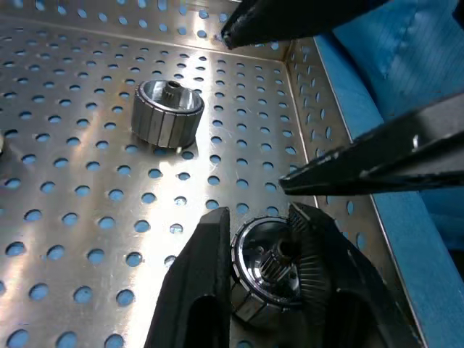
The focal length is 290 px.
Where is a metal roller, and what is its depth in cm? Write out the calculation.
Location: (168, 109)
Endpoints: (133, 109), (200, 118)
Apparent size = sqrt((200 - 133)**2 + (118 - 109)**2) = 68 px
Actual size ~ 3.7 cm
Depth = focal length * actual size / apparent size = 290 * 3.7 / 68 = 15.8 cm
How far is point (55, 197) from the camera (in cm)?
14.0
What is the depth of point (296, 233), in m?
0.09
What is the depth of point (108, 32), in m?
0.24
